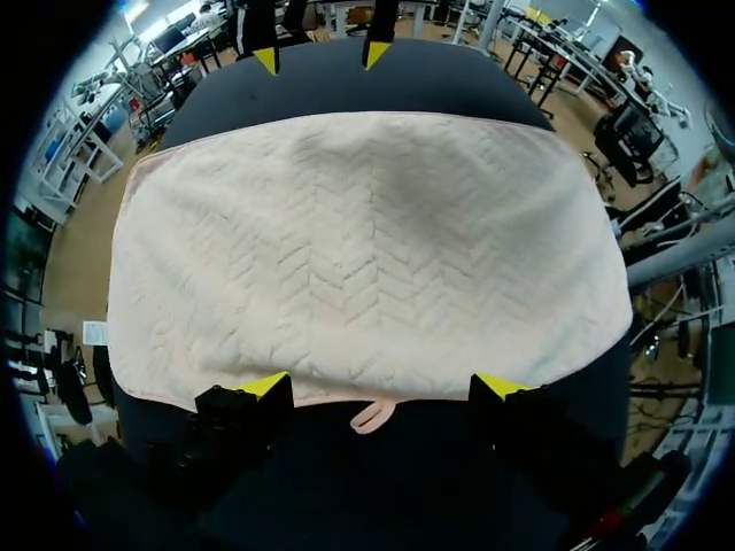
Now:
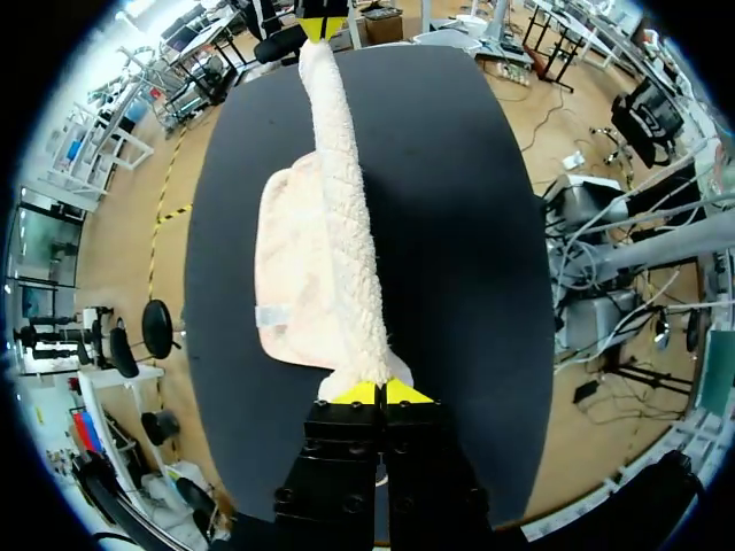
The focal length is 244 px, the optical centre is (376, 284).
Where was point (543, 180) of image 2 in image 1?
hidden
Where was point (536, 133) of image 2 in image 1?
hidden
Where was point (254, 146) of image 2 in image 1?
[226, 123]
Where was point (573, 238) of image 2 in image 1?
hidden
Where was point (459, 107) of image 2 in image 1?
[505, 103]
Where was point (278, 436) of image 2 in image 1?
out of view
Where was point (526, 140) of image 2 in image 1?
hidden
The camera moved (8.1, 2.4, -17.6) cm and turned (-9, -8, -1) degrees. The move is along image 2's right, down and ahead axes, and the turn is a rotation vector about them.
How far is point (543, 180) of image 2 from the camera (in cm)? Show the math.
Same point in image 1: hidden, so can't triangulate
Estimated depth ~ 102.2 cm
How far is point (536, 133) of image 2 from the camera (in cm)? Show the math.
Same point in image 1: hidden, so can't triangulate
Estimated depth ~ 104.5 cm
